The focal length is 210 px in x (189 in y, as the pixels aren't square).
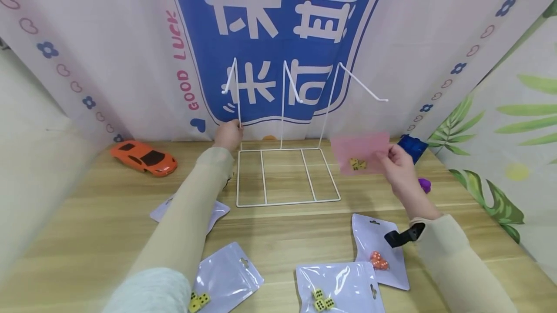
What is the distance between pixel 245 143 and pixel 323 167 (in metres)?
0.250

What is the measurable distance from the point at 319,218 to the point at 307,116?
31.7cm

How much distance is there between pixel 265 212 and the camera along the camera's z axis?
0.482 m

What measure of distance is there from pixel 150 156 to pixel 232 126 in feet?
0.770

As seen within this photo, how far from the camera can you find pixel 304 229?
0.457 metres

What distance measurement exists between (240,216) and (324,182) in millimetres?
238

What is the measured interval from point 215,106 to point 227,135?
0.115 metres

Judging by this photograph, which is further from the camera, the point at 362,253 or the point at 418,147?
the point at 418,147

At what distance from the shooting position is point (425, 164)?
0.633 m

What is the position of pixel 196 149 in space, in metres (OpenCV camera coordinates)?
(-0.259, -0.024, 0.611)

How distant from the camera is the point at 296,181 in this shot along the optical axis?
0.556 m

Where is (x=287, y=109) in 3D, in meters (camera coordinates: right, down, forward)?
(0.006, -0.146, 0.577)

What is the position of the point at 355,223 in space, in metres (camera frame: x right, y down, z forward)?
(0.159, 0.166, 0.472)

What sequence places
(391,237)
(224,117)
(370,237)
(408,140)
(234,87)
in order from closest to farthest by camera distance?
(391,237) < (370,237) < (234,87) < (224,117) < (408,140)

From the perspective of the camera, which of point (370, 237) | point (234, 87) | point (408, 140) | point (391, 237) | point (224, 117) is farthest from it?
point (408, 140)

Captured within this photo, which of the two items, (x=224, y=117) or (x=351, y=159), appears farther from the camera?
(x=224, y=117)

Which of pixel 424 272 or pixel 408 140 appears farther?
pixel 408 140

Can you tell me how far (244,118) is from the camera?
58.8 cm

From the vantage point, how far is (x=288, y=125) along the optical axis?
0.636 metres

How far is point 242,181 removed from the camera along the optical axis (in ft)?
1.776

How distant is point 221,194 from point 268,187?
116 millimetres

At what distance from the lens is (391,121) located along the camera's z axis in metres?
0.622

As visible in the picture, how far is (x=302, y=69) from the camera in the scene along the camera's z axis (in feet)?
1.608
